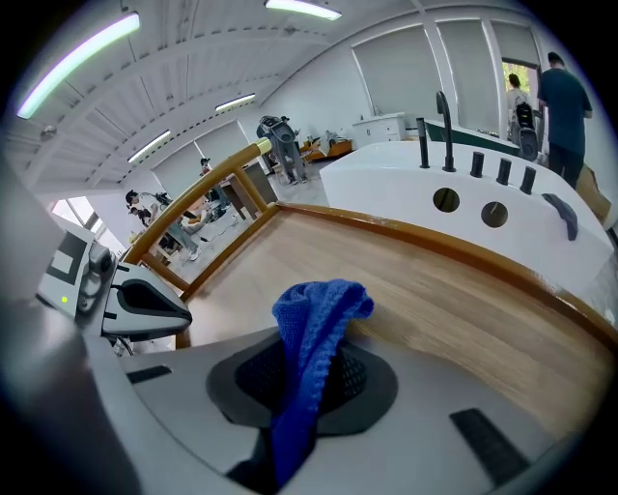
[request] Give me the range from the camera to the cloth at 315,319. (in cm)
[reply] Depth: 7.7 cm.
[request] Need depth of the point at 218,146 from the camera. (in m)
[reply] Around 3.784 m.
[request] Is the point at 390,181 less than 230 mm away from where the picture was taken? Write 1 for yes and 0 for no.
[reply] 0
